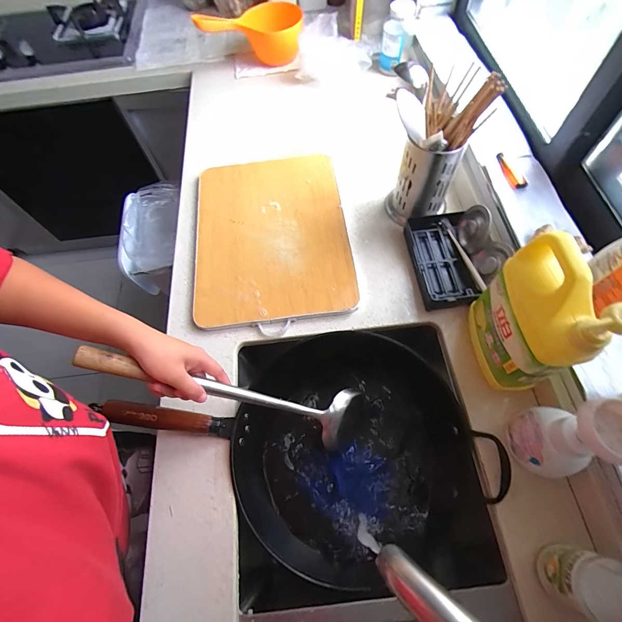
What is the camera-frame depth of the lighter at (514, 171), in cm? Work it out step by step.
Opposite edges: (499, 153), (522, 188)
Actual size across the line of sight ~ 7.8 cm
Apparent size = sqrt((522 - 499)**2 + (188 - 153)**2) = 42 px
Focal length ~ 340 px
Depth = focal length * actual size / apparent size = 340 * 7.8 / 42 = 63.1 cm
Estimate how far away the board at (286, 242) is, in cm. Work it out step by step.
Opposite edges: (275, 159), (275, 321)
Actual size across the line of sight ~ 32.2 cm
Apparent size = 321 - 159 = 162 px
Depth = focal length * actual size / apparent size = 340 * 32.2 / 162 = 67.6 cm
